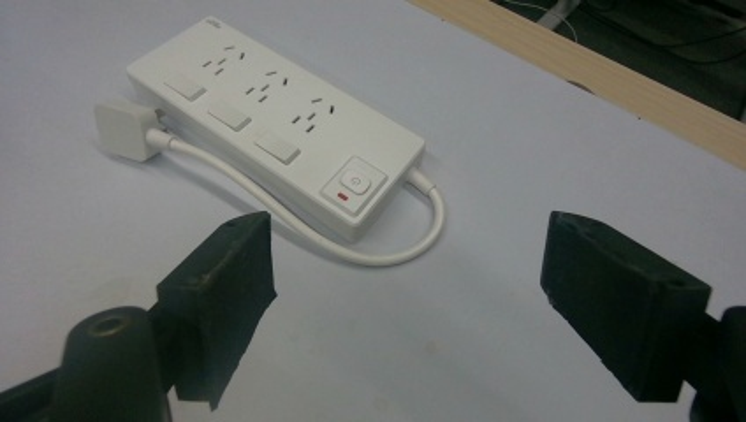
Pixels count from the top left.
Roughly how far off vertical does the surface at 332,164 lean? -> 88°
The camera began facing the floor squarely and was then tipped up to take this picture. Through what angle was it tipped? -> 29°
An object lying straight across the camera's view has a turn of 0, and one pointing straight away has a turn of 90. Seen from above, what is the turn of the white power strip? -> 35°
